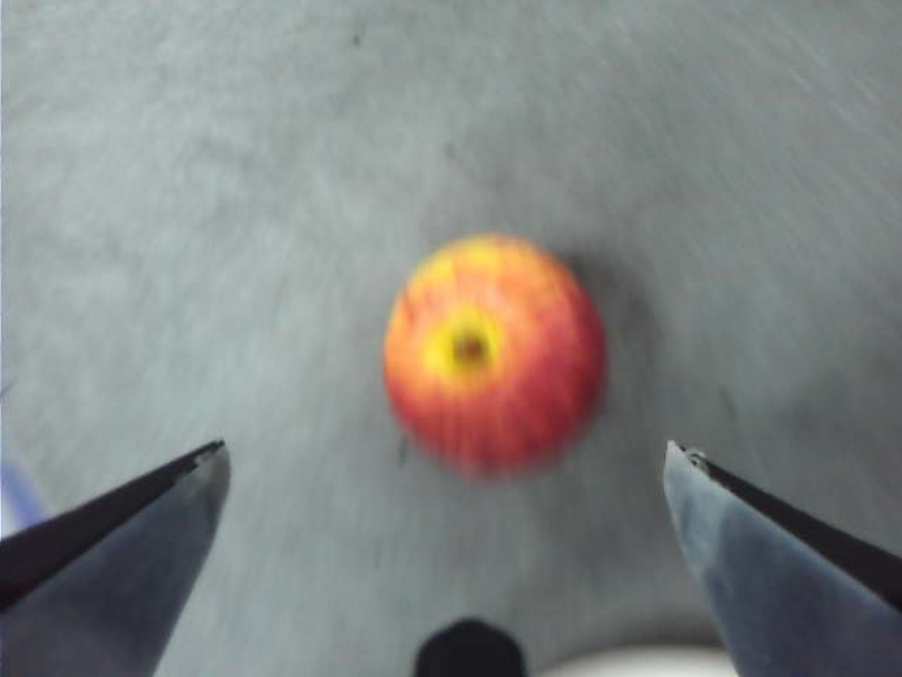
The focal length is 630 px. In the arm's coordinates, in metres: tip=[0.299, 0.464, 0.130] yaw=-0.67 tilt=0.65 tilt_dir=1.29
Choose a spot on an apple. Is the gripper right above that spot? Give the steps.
Apple: pixel (496, 366)
Where the gripper would land: (512, 466)
Error right in the image ~ -0.002 m
Error up in the image ~ 0.027 m
Image right, in the arm's axes = (cos(yaw), sin(yaw)) = (cos(-0.67), sin(-0.67)) = (0.784, -0.621)
Image up, in the arm's axes = (-sin(yaw), cos(yaw)) = (0.621, 0.784)
Move = error right * image right + error up * image up = -0.002 * (0.784, -0.621) + 0.027 * (0.621, 0.784) = (0.015, 0.022) m
Goal = tip + move = (0.299, 0.464) + (0.015, 0.022) = (0.314, 0.486) m
Length of the move = sqrt(0.015**2 + 0.022**2) = 0.027 m
Lined up (within 0.02 m)? 0.027 >= 0.02, so no
